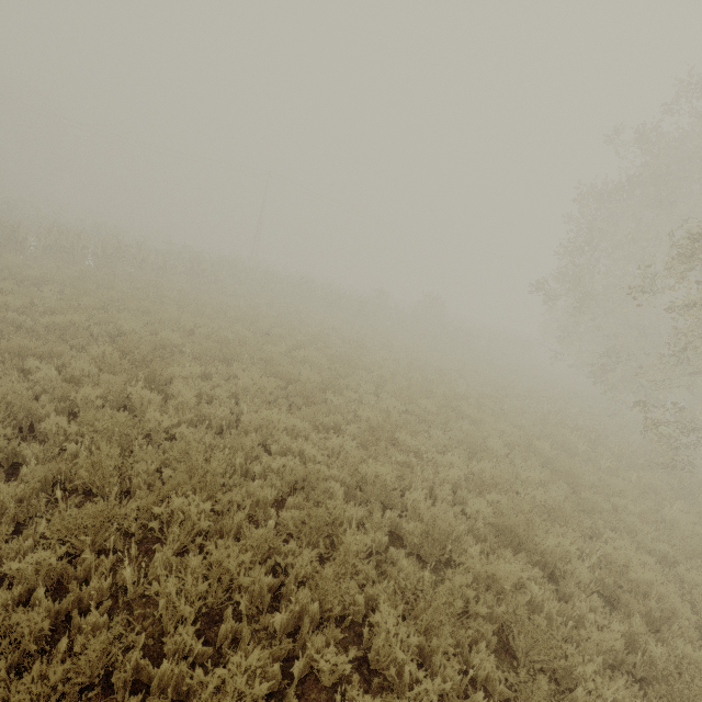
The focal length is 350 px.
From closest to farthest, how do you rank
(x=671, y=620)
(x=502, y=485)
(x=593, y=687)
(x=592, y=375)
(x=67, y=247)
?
(x=593, y=687), (x=671, y=620), (x=502, y=485), (x=592, y=375), (x=67, y=247)

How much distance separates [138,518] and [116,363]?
169 inches

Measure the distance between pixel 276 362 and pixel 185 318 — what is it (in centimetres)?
435

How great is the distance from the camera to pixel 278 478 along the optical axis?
5.54m

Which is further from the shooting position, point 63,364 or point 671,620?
point 63,364

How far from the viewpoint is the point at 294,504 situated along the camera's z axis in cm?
515

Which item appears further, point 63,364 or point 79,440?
point 63,364

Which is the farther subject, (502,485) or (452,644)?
(502,485)

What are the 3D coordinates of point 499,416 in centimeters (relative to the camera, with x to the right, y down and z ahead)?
(505, 222, 1192)

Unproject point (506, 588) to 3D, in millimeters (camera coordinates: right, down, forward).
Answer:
(1929, 2952, 4363)

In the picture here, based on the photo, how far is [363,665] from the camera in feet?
11.6

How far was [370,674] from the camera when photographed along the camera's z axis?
3.47m

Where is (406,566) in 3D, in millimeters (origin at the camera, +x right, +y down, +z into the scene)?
(719, 2799, 4559)

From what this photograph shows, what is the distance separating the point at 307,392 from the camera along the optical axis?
8.79 metres

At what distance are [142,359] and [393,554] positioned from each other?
7.11 meters

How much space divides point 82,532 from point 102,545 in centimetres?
28

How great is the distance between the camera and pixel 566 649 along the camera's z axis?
12.9 ft

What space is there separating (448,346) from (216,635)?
23.3m

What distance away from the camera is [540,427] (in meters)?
12.0

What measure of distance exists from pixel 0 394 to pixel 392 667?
6207 mm

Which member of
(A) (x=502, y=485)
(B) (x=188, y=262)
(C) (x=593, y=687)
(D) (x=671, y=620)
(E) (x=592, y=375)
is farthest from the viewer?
(B) (x=188, y=262)

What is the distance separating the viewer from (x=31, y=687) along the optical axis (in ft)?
8.01
